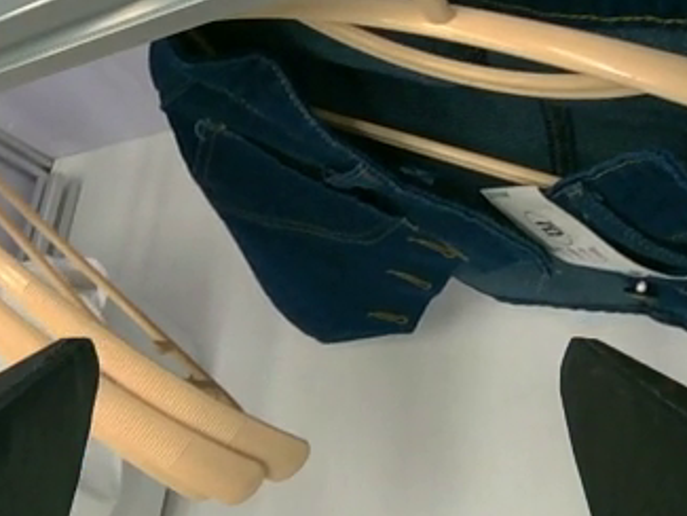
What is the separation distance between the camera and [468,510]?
0.639m

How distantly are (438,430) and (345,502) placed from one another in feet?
0.332

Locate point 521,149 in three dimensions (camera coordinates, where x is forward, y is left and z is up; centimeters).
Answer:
(33.7, -7.2, 4.4)

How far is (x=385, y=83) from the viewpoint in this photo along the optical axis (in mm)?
350

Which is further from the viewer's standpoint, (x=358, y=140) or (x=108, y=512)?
(x=108, y=512)

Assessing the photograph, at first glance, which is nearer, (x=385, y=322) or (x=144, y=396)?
(x=144, y=396)

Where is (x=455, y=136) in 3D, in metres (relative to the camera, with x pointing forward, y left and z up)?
(0.356, -0.048, 0.052)

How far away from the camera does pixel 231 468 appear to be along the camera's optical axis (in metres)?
0.383

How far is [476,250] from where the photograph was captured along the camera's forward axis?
424mm

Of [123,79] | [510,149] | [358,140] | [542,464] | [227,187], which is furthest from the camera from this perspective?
[123,79]

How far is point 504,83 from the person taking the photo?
26.4 cm

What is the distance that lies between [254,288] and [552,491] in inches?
14.32

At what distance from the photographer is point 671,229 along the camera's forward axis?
0.921 ft

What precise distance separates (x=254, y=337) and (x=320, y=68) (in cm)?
49.7

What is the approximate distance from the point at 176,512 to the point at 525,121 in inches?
23.24

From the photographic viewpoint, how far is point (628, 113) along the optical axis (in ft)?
0.906

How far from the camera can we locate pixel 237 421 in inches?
15.09

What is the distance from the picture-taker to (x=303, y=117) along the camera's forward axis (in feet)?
1.136

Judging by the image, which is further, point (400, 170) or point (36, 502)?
point (400, 170)

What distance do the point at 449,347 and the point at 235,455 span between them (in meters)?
0.347

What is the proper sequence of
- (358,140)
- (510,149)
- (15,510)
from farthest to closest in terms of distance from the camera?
1. (358,140)
2. (510,149)
3. (15,510)

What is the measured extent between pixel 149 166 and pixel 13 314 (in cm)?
66.5

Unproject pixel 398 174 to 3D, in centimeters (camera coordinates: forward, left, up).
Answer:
(38.4, -2.5, 3.9)
